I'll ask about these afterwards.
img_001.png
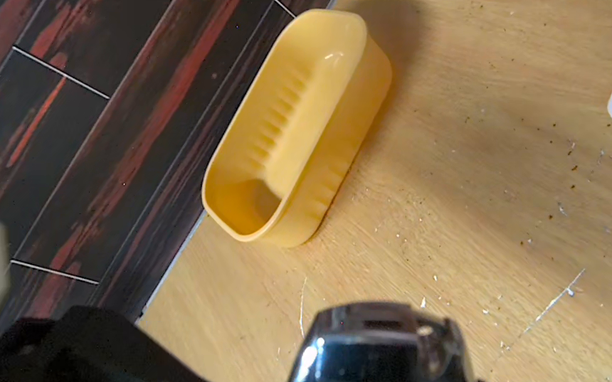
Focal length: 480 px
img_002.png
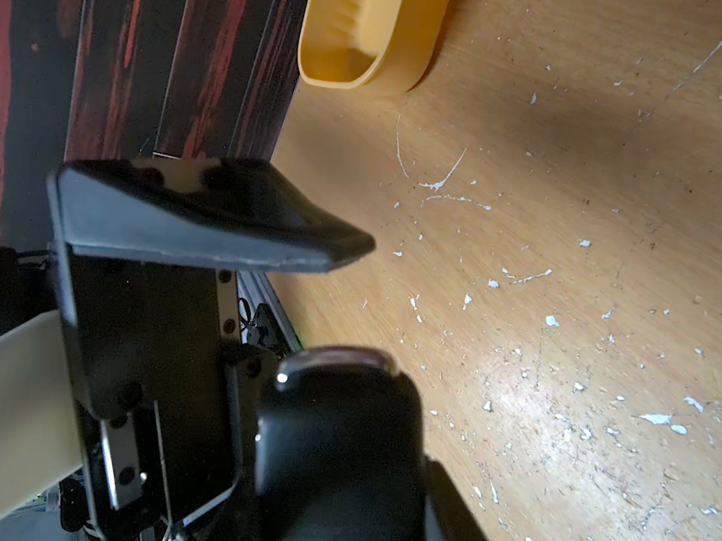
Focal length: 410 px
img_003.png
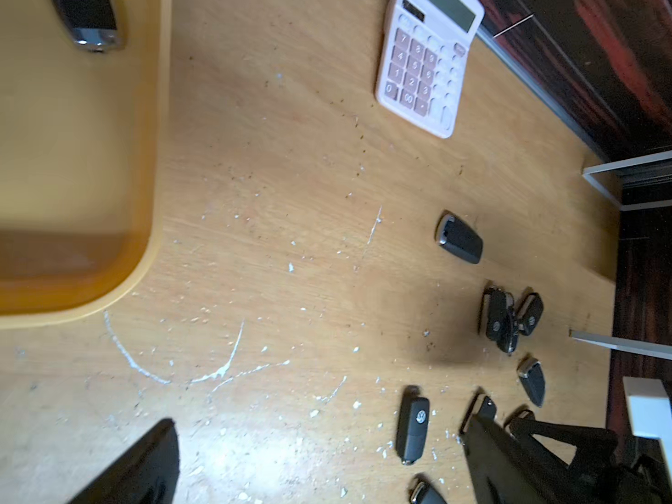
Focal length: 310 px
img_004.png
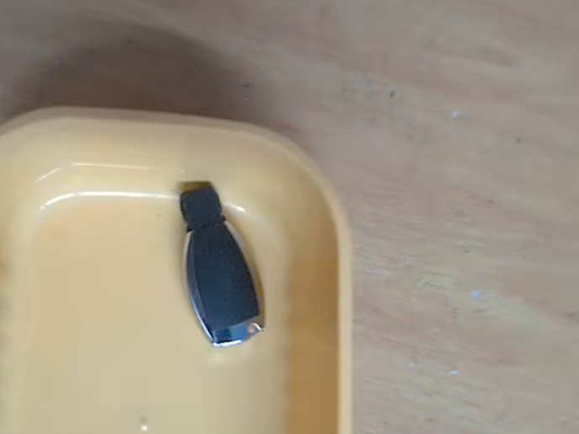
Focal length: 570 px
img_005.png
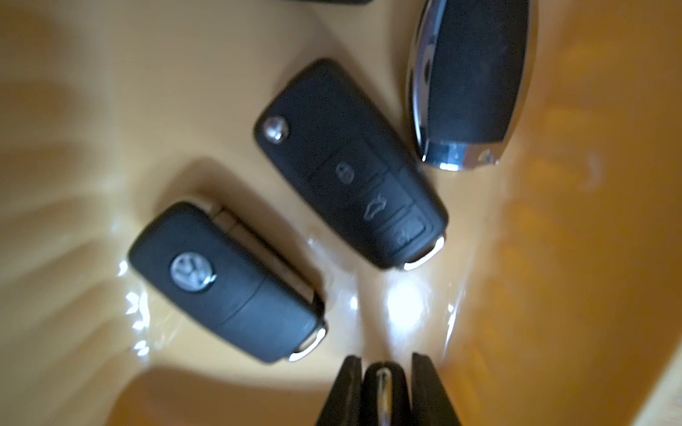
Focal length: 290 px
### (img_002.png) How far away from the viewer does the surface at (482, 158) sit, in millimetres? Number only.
338

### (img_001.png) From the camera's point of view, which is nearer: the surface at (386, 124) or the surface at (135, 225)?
surface at (386, 124)

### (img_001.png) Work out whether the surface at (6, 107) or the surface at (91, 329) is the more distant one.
surface at (6, 107)

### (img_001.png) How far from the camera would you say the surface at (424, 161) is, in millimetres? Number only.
429

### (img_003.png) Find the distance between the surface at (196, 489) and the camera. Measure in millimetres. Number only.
236

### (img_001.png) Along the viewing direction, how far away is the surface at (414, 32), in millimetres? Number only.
500

